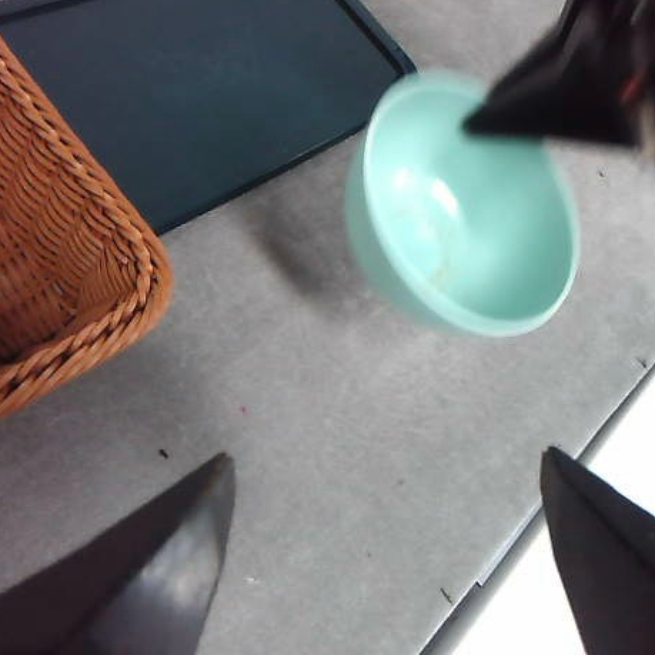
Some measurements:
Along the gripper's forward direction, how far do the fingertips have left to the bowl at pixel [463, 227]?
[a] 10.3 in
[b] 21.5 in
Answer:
a
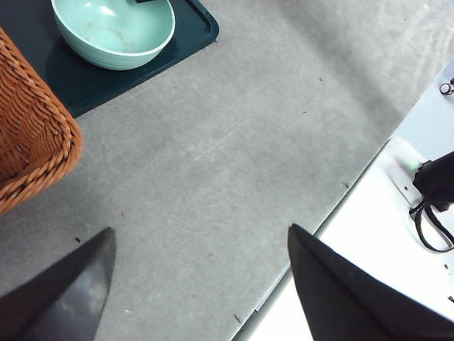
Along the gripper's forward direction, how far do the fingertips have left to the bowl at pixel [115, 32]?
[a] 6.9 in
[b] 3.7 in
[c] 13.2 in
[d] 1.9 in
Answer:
c
